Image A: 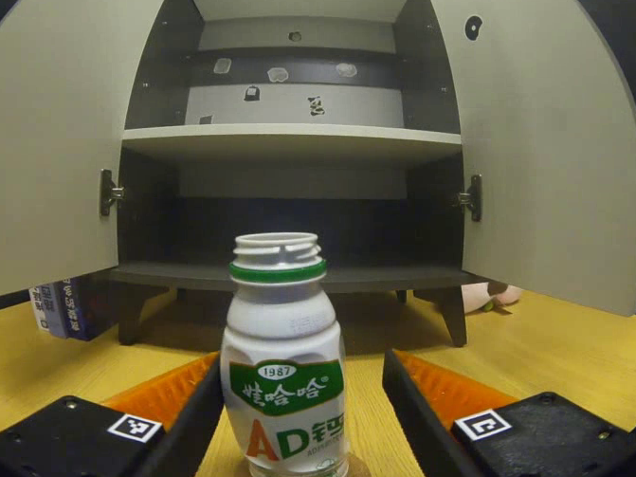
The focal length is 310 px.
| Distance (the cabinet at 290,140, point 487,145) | 25 cm |
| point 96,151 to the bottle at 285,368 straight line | 34 cm |
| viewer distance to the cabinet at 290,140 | 37 cm |
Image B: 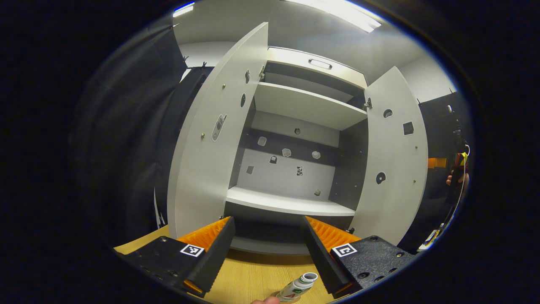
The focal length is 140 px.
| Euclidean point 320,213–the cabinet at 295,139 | 42 cm |
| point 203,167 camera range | 20 cm |
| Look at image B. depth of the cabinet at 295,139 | 67 cm |
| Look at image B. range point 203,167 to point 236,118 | 18 cm |
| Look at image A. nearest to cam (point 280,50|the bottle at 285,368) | the bottle at 285,368 |
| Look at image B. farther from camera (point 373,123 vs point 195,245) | point 373,123 |
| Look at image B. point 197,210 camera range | 19 cm |
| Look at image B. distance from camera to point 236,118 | 32 cm |
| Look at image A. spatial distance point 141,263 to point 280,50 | 58 cm |
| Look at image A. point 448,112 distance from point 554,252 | 28 cm |
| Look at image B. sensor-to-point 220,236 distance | 10 cm |
